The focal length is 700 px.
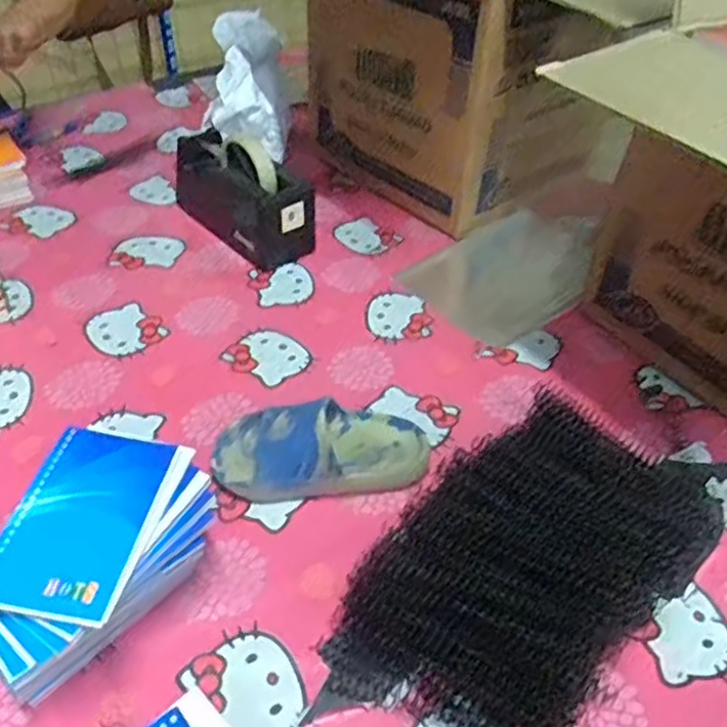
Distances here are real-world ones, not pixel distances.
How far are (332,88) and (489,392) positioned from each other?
49.3cm

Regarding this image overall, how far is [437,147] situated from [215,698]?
0.630m

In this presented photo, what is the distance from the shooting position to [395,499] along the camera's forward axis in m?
0.572

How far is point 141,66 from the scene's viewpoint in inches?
70.38

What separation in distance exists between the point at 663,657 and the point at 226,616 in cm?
30.5

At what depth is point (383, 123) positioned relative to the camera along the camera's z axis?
2.895 ft

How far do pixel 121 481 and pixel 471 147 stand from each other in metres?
0.537

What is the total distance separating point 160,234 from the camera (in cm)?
87.6

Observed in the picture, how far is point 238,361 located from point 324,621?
289 mm

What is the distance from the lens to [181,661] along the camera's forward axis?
1.539 feet

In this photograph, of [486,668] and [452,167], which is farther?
[452,167]

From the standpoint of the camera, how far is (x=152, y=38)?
177.0 cm

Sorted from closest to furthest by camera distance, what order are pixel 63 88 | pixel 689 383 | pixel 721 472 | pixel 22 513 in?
1. pixel 22 513
2. pixel 721 472
3. pixel 689 383
4. pixel 63 88

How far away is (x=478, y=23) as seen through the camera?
70.1 centimetres

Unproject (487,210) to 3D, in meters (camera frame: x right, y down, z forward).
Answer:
(0.157, -0.194, 0.882)

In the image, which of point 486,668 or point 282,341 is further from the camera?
point 282,341

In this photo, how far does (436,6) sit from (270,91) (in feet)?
0.915

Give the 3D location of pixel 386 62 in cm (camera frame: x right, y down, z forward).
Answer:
(2.7, -35.8, 83.0)

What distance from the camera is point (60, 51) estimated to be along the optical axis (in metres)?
1.708

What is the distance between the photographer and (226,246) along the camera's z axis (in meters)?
0.842

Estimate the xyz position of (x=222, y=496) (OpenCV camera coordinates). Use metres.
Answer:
(-0.115, 0.108, 0.570)

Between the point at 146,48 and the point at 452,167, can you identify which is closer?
the point at 452,167

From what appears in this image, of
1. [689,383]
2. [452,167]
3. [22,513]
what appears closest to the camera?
[22,513]
